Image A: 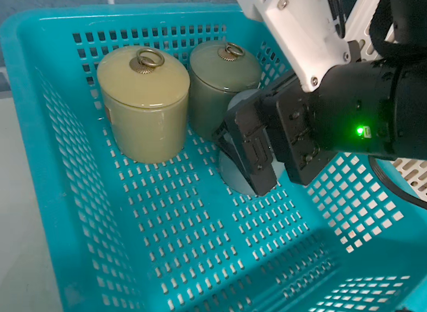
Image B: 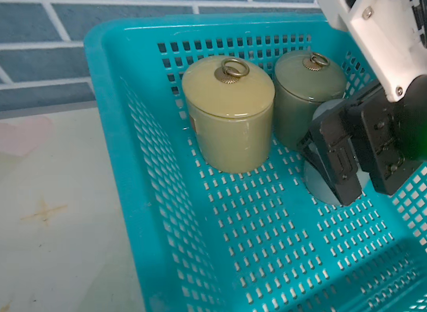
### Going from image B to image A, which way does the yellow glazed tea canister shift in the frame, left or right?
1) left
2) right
1) left

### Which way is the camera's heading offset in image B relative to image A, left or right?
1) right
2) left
2) left

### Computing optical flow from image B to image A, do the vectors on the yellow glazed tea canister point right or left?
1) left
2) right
1) left

